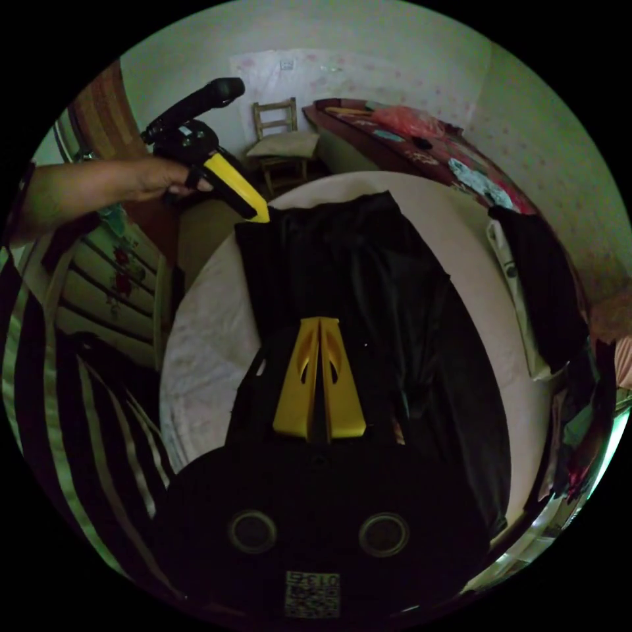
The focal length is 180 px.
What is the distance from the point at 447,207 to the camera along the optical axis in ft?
1.317

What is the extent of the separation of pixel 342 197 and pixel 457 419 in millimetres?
509

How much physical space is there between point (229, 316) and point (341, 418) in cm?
26.1

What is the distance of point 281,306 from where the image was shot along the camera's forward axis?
273 millimetres

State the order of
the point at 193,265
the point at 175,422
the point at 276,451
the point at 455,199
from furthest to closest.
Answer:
1. the point at 193,265
2. the point at 455,199
3. the point at 175,422
4. the point at 276,451

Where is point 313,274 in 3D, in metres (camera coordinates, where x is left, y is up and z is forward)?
(0.009, 0.079, 0.291)

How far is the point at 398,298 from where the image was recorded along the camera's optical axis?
0.935 ft

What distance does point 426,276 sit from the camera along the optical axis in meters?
0.303

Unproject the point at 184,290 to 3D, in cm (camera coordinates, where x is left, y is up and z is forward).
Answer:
(113.0, 27.0, 130.1)

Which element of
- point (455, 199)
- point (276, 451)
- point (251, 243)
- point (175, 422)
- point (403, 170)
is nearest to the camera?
point (276, 451)

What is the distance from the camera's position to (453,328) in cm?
27.6

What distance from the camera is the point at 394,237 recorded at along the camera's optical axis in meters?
0.326

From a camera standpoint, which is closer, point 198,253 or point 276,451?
point 276,451

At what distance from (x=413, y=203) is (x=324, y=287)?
1.202 ft

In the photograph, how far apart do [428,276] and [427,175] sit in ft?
2.567

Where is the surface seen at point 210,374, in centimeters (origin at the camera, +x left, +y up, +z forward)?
(16.3, -7.9, 24.5)

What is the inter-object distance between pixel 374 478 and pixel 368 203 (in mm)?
447

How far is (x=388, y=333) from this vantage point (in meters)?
0.266

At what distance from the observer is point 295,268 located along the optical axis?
0.292 meters

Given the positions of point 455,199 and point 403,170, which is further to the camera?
point 403,170

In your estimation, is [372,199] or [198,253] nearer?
[372,199]

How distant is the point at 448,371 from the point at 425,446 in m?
0.126

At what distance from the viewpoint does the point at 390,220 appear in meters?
0.340
